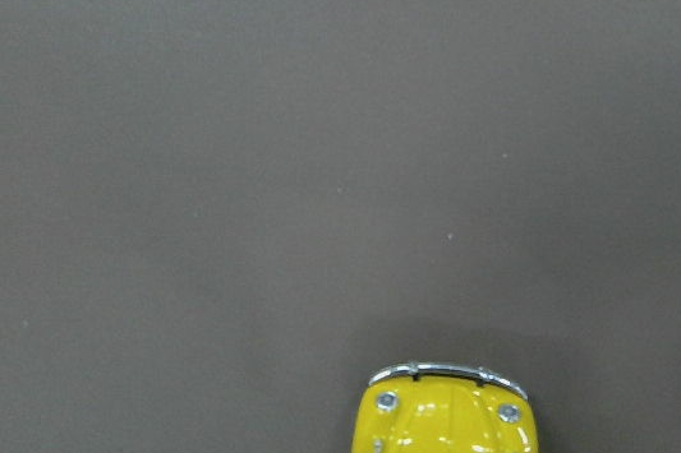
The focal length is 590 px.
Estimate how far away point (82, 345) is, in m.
0.178
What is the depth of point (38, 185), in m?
0.181
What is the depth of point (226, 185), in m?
0.179
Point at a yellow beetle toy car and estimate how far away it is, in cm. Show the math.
Pixel: (436, 423)
Endpoints: (357, 421), (534, 421)
Size in pixels = 534 - 357 = 177 px
True size: about 4.6 cm
Depth = focal length * true size / size in pixels = 590 * 4.6 / 177 = 15.3 cm
